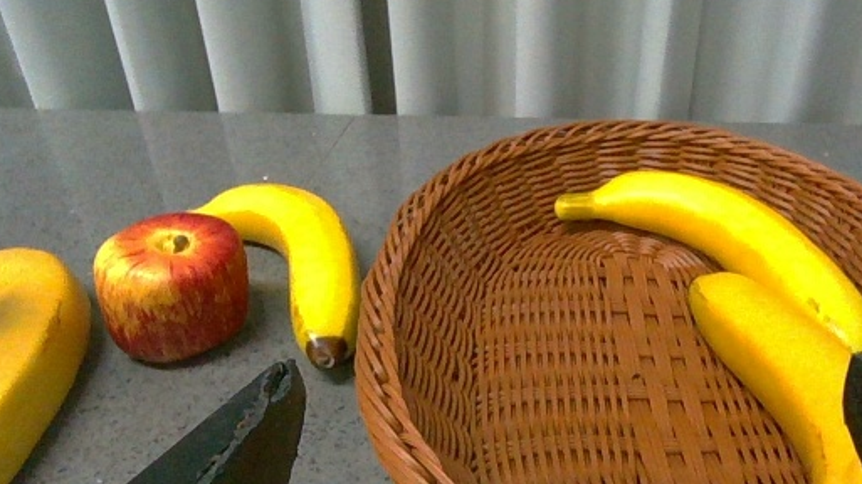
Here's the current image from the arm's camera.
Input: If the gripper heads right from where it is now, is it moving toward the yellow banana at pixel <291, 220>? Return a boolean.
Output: False
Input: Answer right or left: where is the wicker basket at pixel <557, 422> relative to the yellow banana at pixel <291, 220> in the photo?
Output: right
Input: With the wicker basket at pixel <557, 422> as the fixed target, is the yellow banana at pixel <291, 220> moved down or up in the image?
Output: down
